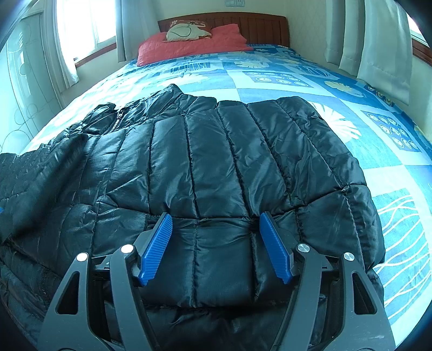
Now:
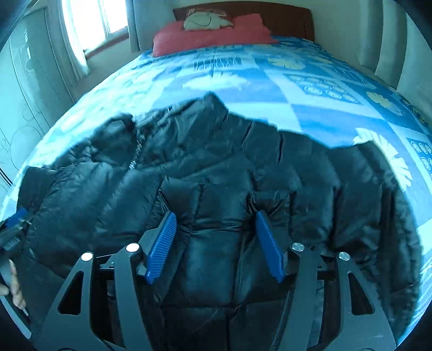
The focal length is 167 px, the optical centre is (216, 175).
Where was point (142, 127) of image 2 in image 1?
[121, 109]
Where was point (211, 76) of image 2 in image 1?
[181, 77]
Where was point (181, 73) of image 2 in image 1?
[159, 77]
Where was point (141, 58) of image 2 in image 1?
[127, 67]
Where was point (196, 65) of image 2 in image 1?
[172, 70]
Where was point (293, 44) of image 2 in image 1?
[267, 50]
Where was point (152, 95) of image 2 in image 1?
[132, 93]
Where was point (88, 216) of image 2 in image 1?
[75, 154]
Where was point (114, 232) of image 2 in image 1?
[90, 158]
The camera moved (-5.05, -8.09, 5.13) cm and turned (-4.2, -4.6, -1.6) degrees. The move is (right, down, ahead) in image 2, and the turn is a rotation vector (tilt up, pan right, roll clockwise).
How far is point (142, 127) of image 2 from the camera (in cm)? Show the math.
Same point in image 1: (121, 109)
Lens distortion: too large to triangulate
Estimated depth ≈ 20.4 cm
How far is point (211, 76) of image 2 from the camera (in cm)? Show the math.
Same point in image 1: (181, 77)
Lens distortion: too large to triangulate
Estimated depth ≈ 36.2 cm
